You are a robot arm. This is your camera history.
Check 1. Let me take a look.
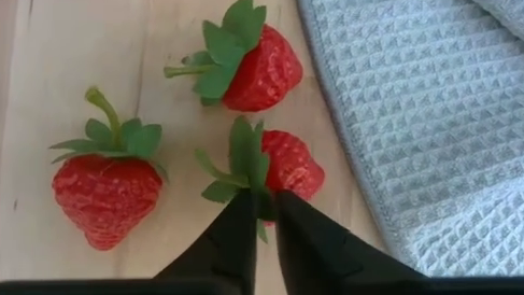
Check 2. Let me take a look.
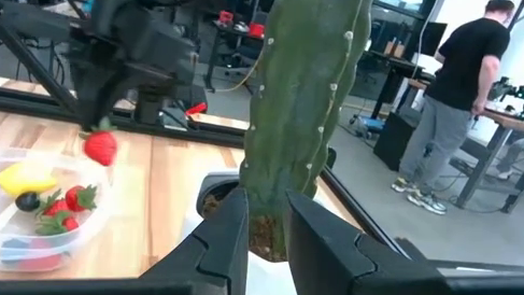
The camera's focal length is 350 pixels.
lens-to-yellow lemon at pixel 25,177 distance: 39.8 cm
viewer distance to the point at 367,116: 470.3 cm
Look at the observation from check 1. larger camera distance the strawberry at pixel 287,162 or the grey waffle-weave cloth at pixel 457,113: the grey waffle-weave cloth
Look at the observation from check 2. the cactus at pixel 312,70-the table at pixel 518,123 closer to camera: the cactus
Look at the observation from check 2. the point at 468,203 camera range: 327.6 cm
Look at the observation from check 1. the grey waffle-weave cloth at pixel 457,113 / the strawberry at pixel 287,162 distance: 8.1 cm
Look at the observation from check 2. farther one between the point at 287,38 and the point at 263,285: the point at 263,285
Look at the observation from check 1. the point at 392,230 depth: 14.0 cm
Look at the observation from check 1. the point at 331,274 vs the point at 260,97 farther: the point at 260,97
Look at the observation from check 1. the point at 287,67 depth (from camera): 12.0 cm
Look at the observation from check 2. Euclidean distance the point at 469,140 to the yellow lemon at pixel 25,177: 360.7 cm
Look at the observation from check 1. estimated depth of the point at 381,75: 14.5 cm
